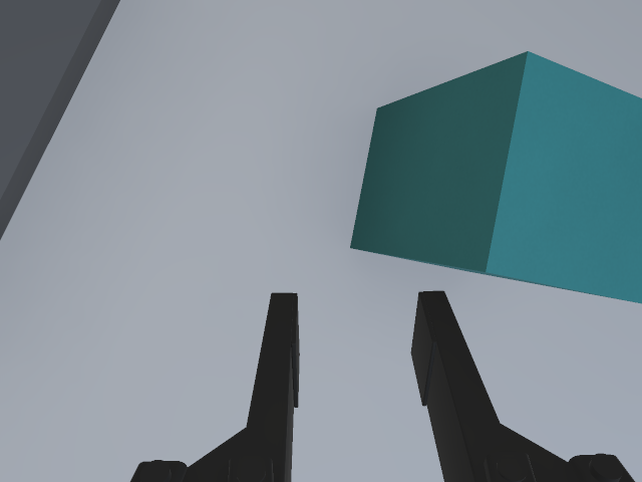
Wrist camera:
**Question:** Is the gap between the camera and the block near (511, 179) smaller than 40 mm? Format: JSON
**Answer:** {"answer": false}

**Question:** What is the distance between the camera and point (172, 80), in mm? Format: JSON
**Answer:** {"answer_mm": 151}

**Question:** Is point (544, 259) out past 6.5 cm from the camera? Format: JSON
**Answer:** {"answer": true}

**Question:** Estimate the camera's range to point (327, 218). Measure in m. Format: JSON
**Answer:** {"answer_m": 0.171}

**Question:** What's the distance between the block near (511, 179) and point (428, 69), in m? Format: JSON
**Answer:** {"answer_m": 0.085}

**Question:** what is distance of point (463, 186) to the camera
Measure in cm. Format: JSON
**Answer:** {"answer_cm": 12.3}

